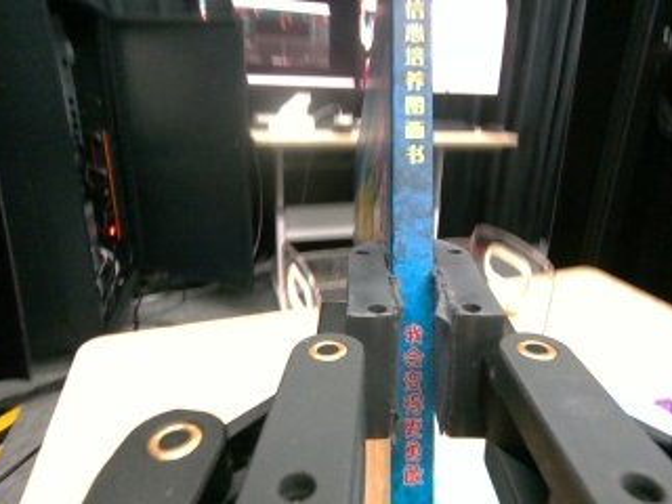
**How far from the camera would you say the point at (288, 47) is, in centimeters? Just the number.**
178.3

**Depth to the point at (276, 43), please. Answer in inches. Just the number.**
69.5

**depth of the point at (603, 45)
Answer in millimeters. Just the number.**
1383

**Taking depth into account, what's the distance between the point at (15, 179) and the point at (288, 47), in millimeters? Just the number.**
1038

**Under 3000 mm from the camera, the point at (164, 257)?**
yes

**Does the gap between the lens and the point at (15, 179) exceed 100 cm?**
yes

